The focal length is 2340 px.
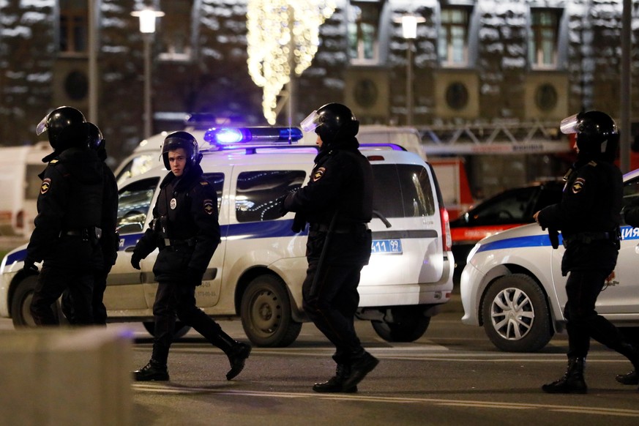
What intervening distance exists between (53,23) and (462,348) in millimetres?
44878

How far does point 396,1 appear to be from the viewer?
70.6 m

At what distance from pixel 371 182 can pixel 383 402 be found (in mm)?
1561

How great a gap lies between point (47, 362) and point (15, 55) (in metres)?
56.5

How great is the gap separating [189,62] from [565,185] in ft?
169

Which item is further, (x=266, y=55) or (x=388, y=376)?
(x=266, y=55)

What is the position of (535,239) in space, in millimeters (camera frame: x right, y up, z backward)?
(1771, -219, -19187)

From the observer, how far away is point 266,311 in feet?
67.3

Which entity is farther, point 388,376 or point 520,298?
point 520,298

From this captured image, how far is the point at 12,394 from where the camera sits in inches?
293

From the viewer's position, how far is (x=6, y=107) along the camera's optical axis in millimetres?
63406

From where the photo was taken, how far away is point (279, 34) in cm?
4641

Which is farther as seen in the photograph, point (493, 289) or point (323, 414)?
point (493, 289)

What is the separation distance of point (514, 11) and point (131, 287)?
51973mm

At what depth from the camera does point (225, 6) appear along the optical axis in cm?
6600

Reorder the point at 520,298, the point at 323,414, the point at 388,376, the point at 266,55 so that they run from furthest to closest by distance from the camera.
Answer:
the point at 266,55
the point at 520,298
the point at 388,376
the point at 323,414

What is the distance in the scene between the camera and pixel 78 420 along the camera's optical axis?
24.3ft

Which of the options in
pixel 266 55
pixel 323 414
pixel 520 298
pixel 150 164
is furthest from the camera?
pixel 266 55

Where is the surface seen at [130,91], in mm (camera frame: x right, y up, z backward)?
(-5242, 3362, -64937)

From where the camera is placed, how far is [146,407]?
13.5 m

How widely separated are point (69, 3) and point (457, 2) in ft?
42.3

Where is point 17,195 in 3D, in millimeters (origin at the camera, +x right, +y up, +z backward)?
(-6896, 393, -53500)

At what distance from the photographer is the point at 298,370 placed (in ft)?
55.9
